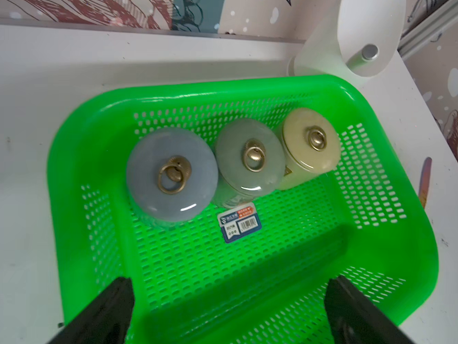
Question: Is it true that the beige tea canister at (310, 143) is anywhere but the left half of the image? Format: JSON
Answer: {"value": "yes"}

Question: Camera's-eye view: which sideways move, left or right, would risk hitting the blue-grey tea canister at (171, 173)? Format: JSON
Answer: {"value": "left"}

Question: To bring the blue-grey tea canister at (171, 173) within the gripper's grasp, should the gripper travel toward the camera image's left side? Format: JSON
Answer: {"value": "yes"}

